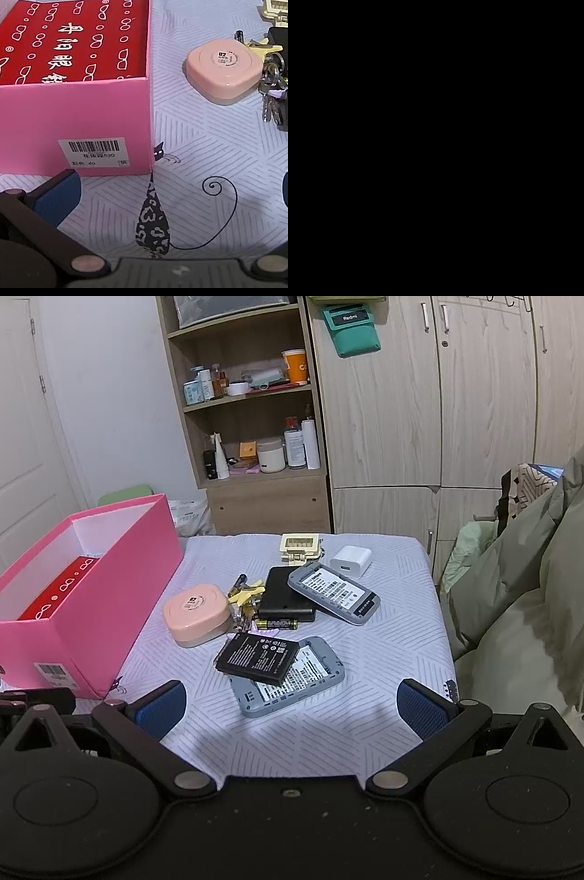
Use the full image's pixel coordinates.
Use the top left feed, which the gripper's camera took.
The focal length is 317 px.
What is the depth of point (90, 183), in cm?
25.3
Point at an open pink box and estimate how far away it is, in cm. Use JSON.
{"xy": [29, 129], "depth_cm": 21.1}
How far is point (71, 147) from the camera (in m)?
0.226
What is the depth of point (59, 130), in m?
0.211
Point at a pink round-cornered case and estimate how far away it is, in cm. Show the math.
Location: (224, 70)
Endpoints: (197, 47), (249, 90)
Size in pixels = √((249 − 197)² + (90 − 47)²) = 67 px
True size ≈ 7.4 cm
Distance = focal length × true size ÷ size in pixels = 317 × 7.4 ÷ 67 = 35.0 cm
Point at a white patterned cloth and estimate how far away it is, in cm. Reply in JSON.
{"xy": [215, 159], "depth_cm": 27.8}
